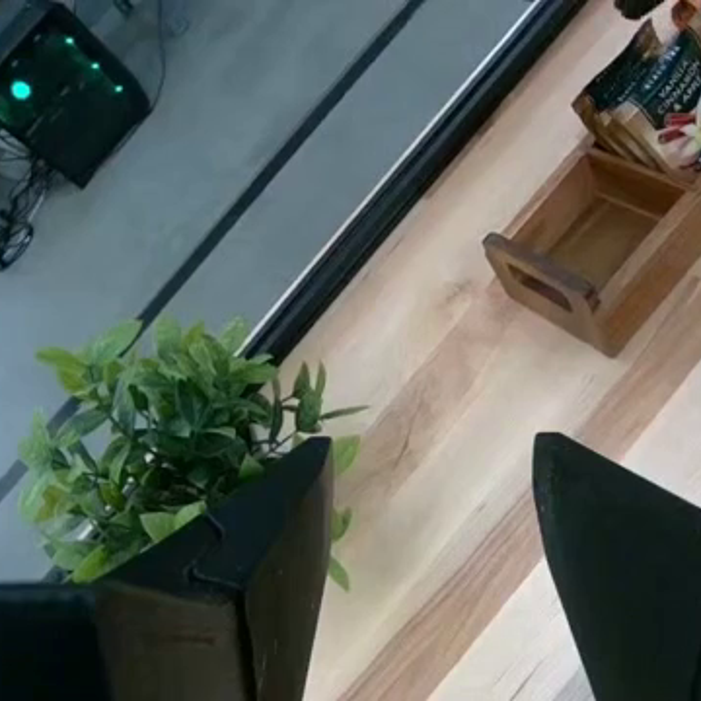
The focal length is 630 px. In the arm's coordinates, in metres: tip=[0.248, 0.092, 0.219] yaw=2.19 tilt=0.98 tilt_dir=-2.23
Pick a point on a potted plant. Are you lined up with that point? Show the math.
Potted plant: pixel (187, 421)
Going straight down, the gripper lands at: (608, 646)
Gap right in the image ≈ -0.158 m
Gap up in the image ≈ 0.092 m
Image right, in the arm's axes = (cos(yaw), sin(yaw)) = (cos(2.19), sin(2.19)) = (-0.580, 0.814)
Image up, in the arm's axes = (-sin(yaw), cos(yaw)) = (-0.814, -0.580)
Move = gap right * image right + gap up * image up = -0.158 * (-0.580, 0.814) + 0.092 * (-0.814, -0.580) = (0.017, -0.182) m
New position = tip + move = (0.248, 0.092) + (0.017, -0.182) = (0.265, -0.090) m
Distance to move = sqrt(0.017^2 + (-0.182)^2) = 0.183 m
Lined up (within 0.02 m)? 0.183 >= 0.02, so no
